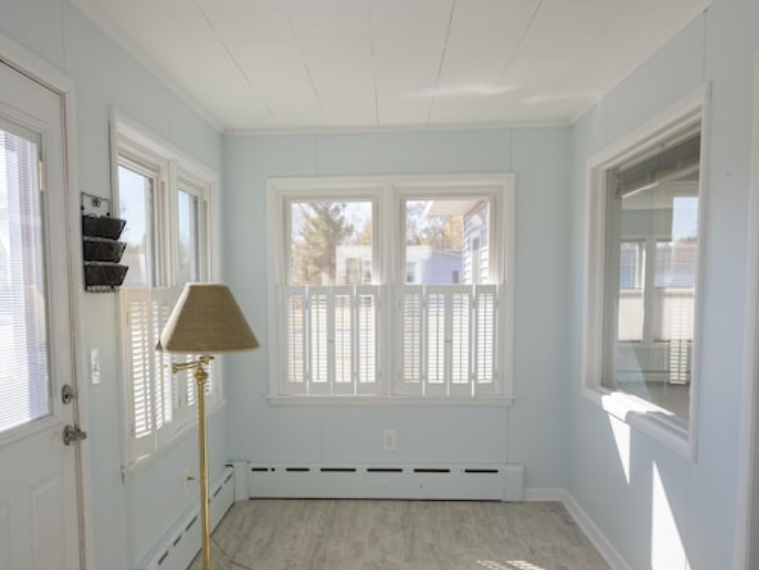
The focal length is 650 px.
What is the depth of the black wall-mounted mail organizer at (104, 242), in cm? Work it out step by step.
Edge pixels: (101, 197), (106, 292)
Physical size ≈ 35.6 cm
Size in the image = sqrt((106 - 101)^2 + (292 - 197)^2) = 95 px
Distance = focal length * physical size / size in the image = 650 * 35.6 / 95 = 243.6 cm
